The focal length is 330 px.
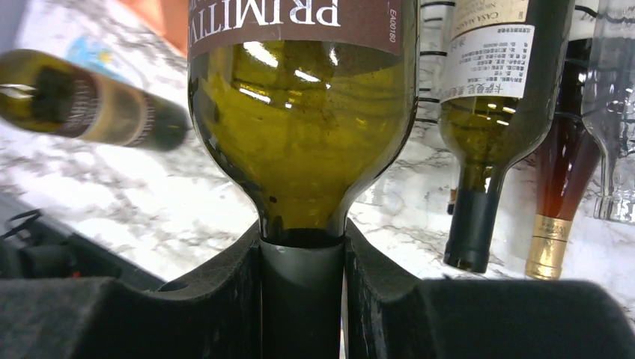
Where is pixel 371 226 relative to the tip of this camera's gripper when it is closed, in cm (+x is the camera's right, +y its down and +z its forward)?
(6.8, 3.6, 24.5)

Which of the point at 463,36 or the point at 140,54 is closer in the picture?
the point at 463,36

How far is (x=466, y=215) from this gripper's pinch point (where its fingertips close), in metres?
0.134

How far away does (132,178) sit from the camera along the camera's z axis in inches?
18.85

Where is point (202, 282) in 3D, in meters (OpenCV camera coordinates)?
(-0.027, 0.023, 0.075)

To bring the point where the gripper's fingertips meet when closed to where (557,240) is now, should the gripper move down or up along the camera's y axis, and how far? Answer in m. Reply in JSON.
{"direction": "down", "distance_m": 0.036}

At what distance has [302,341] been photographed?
0.343 feet

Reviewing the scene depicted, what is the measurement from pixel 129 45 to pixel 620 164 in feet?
1.942

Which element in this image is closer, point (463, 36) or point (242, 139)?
point (242, 139)

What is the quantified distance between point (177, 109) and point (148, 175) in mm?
109

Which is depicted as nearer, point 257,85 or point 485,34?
point 257,85

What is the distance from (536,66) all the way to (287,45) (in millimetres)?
186

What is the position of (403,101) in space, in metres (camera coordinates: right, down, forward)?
(0.026, -0.024, 0.098)

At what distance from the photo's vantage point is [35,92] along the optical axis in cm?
27.4

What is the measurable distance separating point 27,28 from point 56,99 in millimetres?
402

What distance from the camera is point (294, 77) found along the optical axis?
0.277 feet

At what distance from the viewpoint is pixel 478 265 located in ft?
0.727

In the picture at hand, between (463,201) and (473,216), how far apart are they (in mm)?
12

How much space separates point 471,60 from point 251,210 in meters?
0.314

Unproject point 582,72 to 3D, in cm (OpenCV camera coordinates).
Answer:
(22.9, -9.5, 27.9)

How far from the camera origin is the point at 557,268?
300 mm

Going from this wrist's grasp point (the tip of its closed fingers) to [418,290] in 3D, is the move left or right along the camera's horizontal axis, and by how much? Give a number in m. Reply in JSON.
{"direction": "right", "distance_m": 0.018}

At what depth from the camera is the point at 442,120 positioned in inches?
9.38

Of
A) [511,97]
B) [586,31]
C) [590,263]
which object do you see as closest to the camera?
[511,97]

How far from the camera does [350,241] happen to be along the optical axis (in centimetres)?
11.0

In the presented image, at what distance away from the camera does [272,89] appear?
0.282 ft

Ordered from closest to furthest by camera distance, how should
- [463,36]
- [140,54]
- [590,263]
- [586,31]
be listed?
[463,36] → [586,31] → [590,263] → [140,54]
